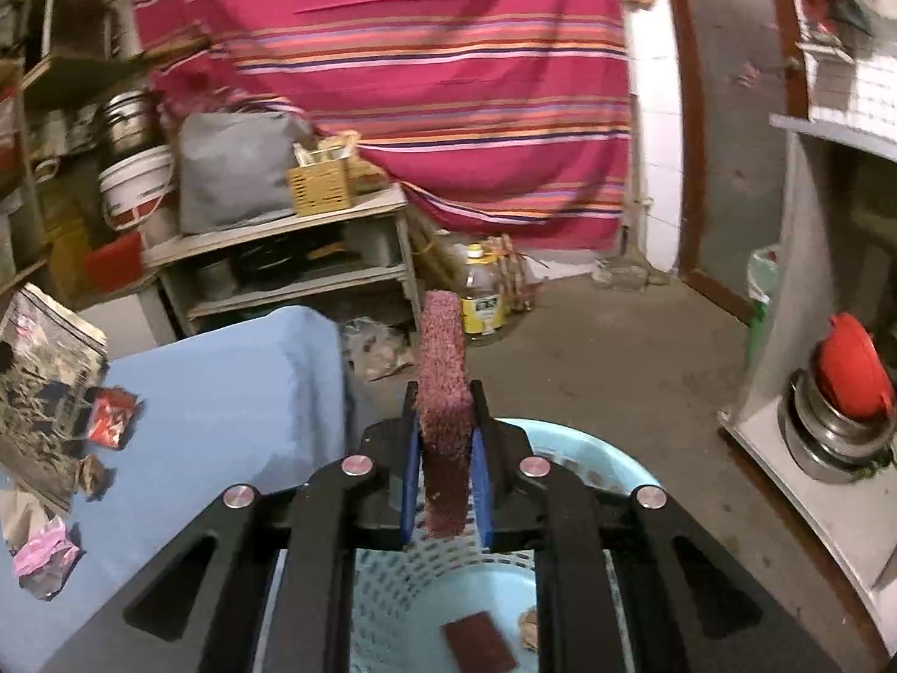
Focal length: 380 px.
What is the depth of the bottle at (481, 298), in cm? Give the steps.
True span ≈ 30.8 cm
Edges: (479, 245), (484, 336)
Span in pixels = √((484 − 479)² + (336 − 245)²) = 91 px
Depth = focal length × true span / span in pixels = 380 × 30.8 / 91 = 128.6 cm
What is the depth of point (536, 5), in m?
1.07
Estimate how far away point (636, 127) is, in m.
1.39
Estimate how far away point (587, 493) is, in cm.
6.4
